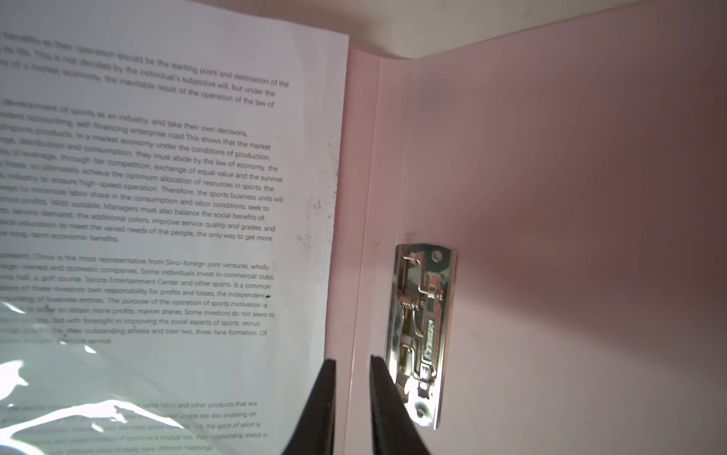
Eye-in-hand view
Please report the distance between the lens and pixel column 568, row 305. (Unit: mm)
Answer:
About 119 millimeters
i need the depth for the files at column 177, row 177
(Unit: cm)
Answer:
About 13.8 centimeters
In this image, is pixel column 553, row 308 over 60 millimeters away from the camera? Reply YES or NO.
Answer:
YES
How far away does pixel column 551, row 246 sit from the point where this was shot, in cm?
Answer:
About 12.1 centimeters
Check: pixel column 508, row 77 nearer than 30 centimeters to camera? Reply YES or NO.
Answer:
YES
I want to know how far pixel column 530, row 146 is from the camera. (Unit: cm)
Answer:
About 12.4 centimeters
